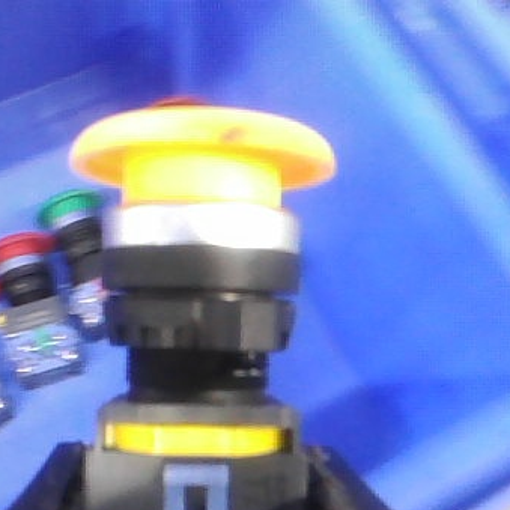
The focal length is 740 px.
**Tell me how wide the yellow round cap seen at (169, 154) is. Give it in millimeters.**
approximately 11 mm

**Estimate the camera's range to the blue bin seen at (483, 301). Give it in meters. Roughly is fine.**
approximately 0.28 m

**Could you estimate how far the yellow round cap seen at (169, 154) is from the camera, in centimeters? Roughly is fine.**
approximately 9 cm

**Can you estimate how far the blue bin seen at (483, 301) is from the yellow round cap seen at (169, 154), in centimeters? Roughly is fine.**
approximately 23 cm

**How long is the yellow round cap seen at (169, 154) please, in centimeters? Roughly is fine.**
approximately 3 cm

